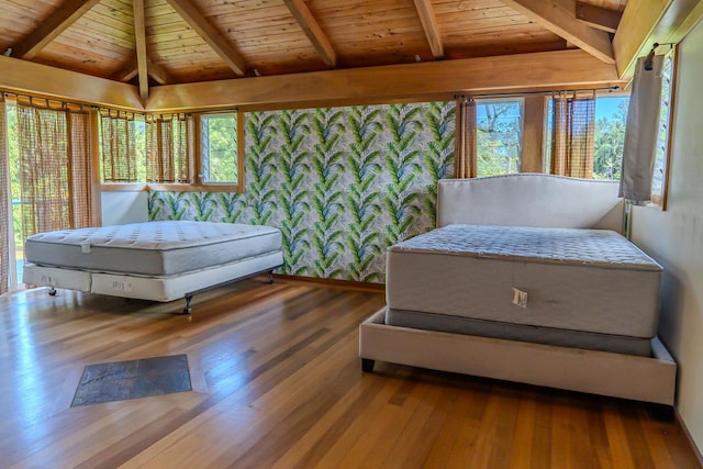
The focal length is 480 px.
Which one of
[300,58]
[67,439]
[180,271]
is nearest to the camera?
[67,439]

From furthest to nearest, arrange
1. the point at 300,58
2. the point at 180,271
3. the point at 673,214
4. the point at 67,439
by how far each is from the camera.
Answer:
the point at 300,58, the point at 180,271, the point at 673,214, the point at 67,439

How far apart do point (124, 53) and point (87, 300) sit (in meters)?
3.00

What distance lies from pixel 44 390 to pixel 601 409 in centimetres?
297

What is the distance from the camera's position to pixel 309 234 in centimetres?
559

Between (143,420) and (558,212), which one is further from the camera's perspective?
(558,212)

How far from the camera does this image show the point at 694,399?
2.08m

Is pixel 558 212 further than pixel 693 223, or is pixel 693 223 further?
pixel 558 212

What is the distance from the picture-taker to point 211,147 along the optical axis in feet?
20.4

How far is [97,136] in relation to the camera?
574cm

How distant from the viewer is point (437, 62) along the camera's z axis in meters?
4.72

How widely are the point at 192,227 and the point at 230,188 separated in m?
0.94

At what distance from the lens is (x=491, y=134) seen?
15.6ft

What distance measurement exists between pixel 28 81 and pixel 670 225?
5626mm

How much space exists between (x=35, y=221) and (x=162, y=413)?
3.76 meters

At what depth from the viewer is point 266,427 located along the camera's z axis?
7.35ft

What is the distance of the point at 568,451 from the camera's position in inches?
81.0

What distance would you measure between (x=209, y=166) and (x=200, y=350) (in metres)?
3.51

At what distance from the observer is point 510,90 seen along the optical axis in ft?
15.0

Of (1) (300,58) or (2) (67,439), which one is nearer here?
(2) (67,439)

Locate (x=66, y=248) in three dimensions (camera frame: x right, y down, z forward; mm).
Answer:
(-2595, 130, 4352)

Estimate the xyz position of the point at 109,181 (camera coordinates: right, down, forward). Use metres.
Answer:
(-3.00, -0.65, 5.92)

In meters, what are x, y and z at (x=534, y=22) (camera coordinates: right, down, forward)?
(1.59, -1.84, 4.14)
